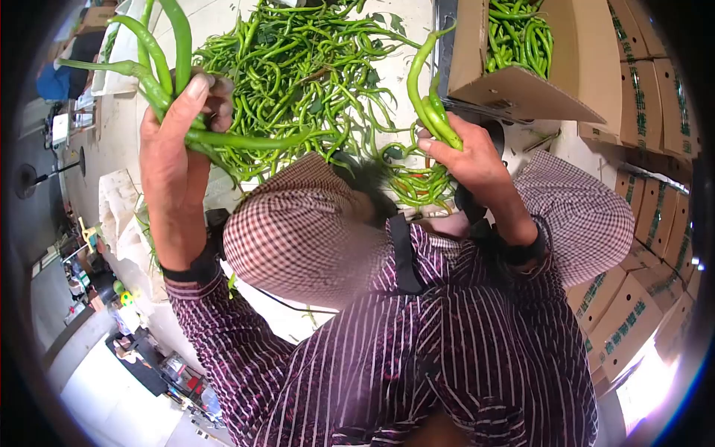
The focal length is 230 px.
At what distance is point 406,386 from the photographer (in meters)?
0.157

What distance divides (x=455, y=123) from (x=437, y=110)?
0.084 ft

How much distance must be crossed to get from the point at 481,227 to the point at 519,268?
8.2 centimetres

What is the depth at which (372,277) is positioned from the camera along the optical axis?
1.135 feet

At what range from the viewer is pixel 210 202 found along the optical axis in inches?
23.19

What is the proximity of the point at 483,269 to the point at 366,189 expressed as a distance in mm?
401

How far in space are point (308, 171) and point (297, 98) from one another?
0.331 metres

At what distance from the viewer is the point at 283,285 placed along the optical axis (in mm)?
227

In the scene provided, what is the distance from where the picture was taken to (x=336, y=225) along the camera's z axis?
293 mm

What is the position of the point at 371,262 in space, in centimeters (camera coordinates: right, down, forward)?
(2.1, 8.3, 36.2)

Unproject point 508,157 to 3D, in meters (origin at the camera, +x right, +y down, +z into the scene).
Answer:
(0.438, -0.157, 0.555)

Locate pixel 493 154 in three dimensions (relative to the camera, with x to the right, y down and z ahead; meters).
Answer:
(0.144, -0.061, 0.211)

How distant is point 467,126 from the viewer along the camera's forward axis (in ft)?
0.732

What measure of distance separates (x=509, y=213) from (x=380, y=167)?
1.463 feet

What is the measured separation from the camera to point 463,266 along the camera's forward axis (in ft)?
1.076

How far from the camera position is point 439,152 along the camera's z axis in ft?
0.801

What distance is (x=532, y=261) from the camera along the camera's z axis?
232mm
